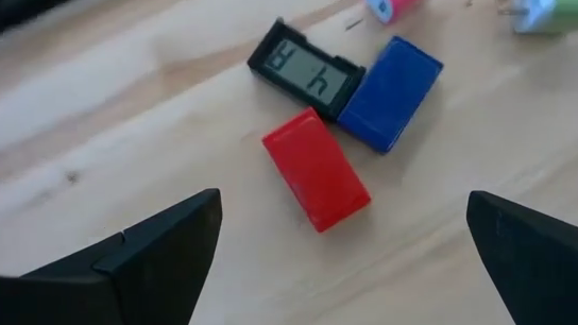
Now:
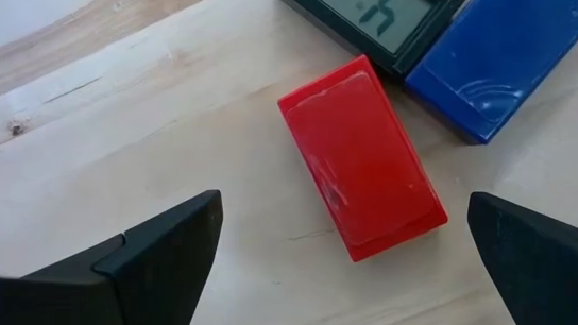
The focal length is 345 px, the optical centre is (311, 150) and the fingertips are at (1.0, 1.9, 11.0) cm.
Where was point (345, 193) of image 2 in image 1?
[308, 189]
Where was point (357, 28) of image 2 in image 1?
[305, 91]
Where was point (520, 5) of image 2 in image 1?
[395, 72]
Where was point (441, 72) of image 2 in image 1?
[358, 113]
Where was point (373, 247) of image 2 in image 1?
[329, 222]
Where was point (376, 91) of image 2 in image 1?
[321, 128]
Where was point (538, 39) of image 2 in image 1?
[407, 90]
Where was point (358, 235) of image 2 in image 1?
[319, 214]
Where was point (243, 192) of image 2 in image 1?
[241, 201]
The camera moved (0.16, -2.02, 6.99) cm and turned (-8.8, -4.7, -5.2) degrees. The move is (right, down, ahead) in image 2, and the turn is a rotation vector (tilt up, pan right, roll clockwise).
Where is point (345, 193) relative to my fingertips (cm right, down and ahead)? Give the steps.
Match in image 1: (308, 189)
Lens distortion: small
With the camera's turn undone = (308, 189) rotated by (8.8, 4.7, 5.2) degrees = (335, 137)
Disparity in y = 137 - 193 = -56 px
Pixels from centre = 137 - 150 = -13 px
Depth = (focal length * move down - pixels from centre * move ahead) / disparity = (345 * (-2.02) - (-13) * 6.99) / (-56) = (-696.9 - (-90.87)) / (-56) = -606.03 / (-56) = 10.8 cm
Right of the camera = (x - centre x) * depth / focal length = (345 - 311) * 10.8 / 345 = 1.1 cm
Down from the camera = (y - centre y) * depth / focal length = (193 - 150) * 10.8 / 345 = 1.3 cm
From the fingertips = (right, down, depth) - fingertips = (1.1, 1.3, 10.8) - (1.0, 1.9, 11.0) = (0.1, -0.6, -0.2) cm
Is that point where the fingertips would close? yes
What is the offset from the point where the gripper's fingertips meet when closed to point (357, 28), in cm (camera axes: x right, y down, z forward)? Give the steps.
Match in image 1: (305, 91)
Lens distortion: small
With the camera's turn undone = (305, 91) rotated by (8.8, 4.7, 5.2) degrees = (342, 35)
Disparity in x = 342 - 357 = -15 px
Pixels from centre = 342 - 311 = 31 px
Depth = (focal length * move right - pixels from centre * move ahead) / disparity = (345 * 0.16 - 31 * 6.99) / (-15) = (55.2 - 216.69) / (-15) = -161.49 / (-15) = 10.8 cm
Right of the camera = (x - centre x) * depth / focal length = (357 - 311) * 10.8 / 345 = 1.4 cm
Down from the camera = (y - centre y) * depth / focal length = (28 - 150) * 10.8 / 345 = -3.8 cm
From the fingertips = (right, down, depth) - fingertips = (1.4, -3.8, 10.8) - (1.0, 1.9, 11.0) = (0.4, -5.7, -0.2) cm
Is that point where the fingertips would close? no
